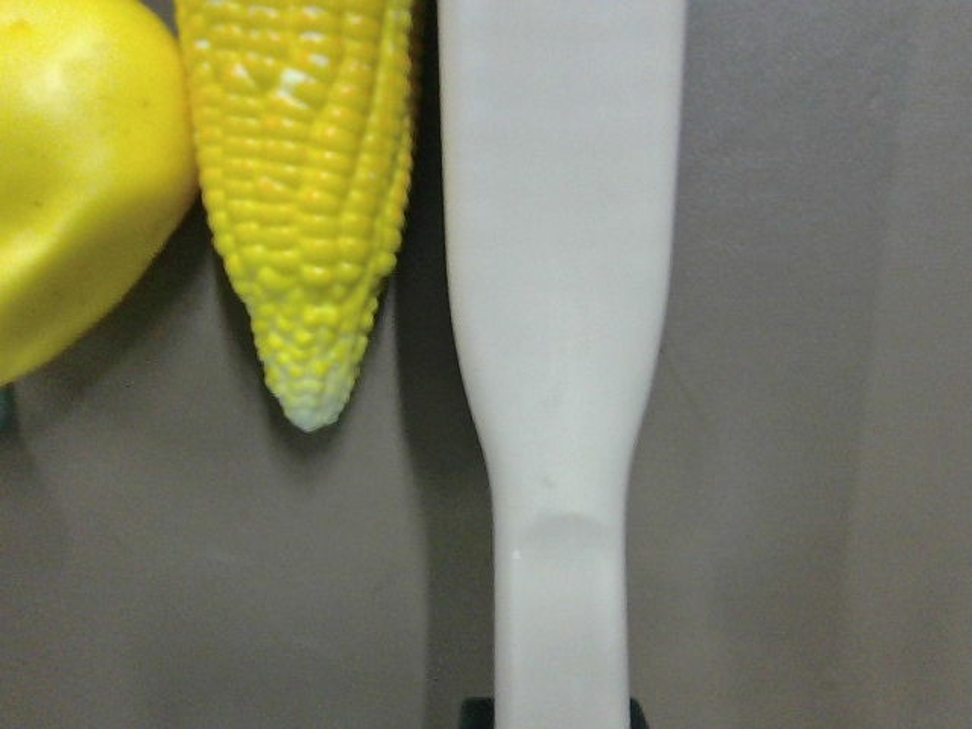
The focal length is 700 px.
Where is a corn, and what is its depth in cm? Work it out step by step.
Pixel: (301, 87)
Edges: (208, 215), (403, 215)
Apparent size = 403 - 208 = 195 px
True size: about 3.7 cm
Distance = focal length * true size / apparent size = 700 * 3.7 / 195 = 13.3 cm
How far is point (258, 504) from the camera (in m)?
0.19
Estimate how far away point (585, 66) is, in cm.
10.9
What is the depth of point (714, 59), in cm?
16.3
